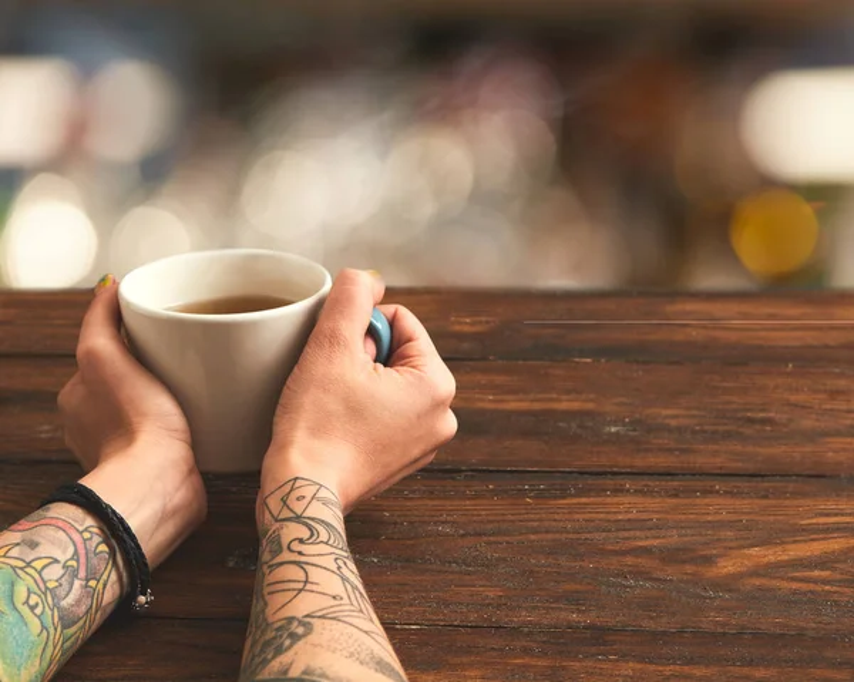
Distance between the black braided bracelet located at column 116, row 534 and the white ceramic cup located at column 224, row 343 please
A rough figure will do. Roughly 96 mm.
Tell me the distance from the viewpoint to the white ceramic cup. A rough figure will do. Maybe 636 mm.
how about the surface at column 350, row 348, is it farther than 380 mm from the camera
Write 1 for yes and 0 for no. 1
Please tell me whether the surface at column 349, row 286 or the surface at column 474, row 397 is farther from the camera. The surface at column 474, row 397 is further.
From where this photo was taken, how far away is the black braided bracelet? A rough figure will do. Approximately 632 mm.
